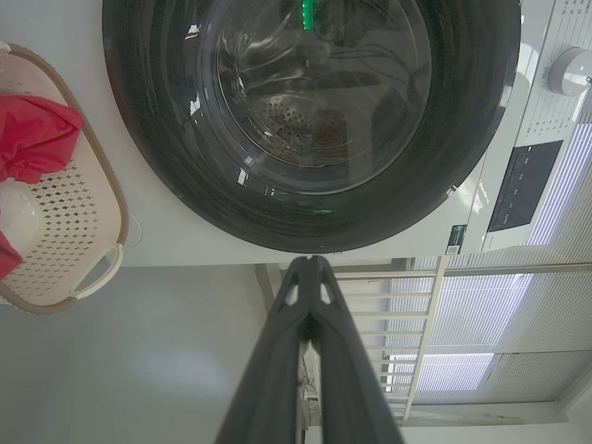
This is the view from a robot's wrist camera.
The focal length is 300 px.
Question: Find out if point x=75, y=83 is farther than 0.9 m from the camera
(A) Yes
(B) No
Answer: (B) No

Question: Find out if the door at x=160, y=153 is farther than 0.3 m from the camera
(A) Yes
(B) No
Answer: (A) Yes

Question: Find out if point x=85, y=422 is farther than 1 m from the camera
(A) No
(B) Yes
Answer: (A) No

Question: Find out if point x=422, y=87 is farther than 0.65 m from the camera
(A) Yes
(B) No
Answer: (B) No

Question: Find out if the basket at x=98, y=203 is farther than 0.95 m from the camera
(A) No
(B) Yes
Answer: (A) No

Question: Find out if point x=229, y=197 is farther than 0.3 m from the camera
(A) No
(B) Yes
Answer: (B) Yes

